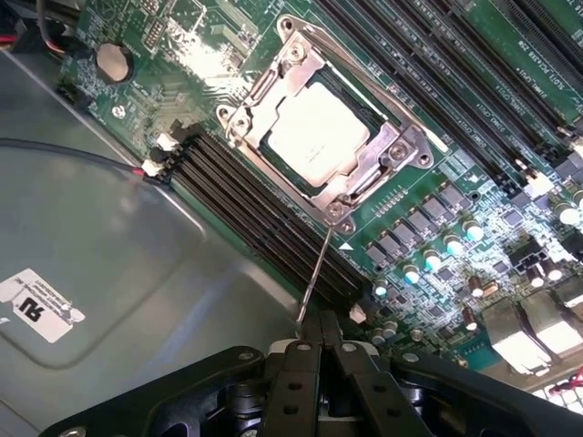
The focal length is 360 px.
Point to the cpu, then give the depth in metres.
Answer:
(314,137), 0.184 metres

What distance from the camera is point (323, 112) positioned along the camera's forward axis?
178 mm

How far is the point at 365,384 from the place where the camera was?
0.281 feet

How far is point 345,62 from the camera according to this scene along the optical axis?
17.1 cm

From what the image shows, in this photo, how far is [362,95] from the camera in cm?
17.0

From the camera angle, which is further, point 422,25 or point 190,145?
point 190,145

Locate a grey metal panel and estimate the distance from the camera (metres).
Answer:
[138, 236], 0.193 metres

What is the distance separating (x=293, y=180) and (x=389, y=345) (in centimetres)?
12.8

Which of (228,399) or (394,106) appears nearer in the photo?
(228,399)

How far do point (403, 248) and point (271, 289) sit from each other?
0.089 m

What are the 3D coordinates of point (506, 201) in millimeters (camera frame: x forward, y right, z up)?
(180, 109, 11)

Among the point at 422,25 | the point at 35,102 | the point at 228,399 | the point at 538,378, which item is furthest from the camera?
the point at 35,102

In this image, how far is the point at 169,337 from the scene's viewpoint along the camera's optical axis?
167 mm

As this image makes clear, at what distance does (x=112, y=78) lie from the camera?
20.5cm

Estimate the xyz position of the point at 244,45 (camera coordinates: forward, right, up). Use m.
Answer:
(0.183, -0.024, 0.091)

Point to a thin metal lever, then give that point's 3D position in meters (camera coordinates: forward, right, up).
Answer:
(315, 273), at (0.225, 0.015, -0.032)

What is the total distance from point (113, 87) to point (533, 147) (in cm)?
22.8

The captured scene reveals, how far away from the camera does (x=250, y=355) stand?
103 millimetres

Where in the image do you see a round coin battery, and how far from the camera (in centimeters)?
(113, 61), 20.0 centimeters

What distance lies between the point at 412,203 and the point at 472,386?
119 mm

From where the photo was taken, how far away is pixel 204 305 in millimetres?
193
